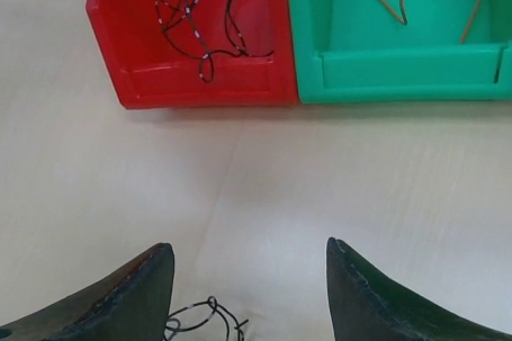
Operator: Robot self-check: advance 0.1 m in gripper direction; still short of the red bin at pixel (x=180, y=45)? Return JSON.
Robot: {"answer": true}
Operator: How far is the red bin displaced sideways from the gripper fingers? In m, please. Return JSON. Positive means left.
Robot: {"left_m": 0.055}
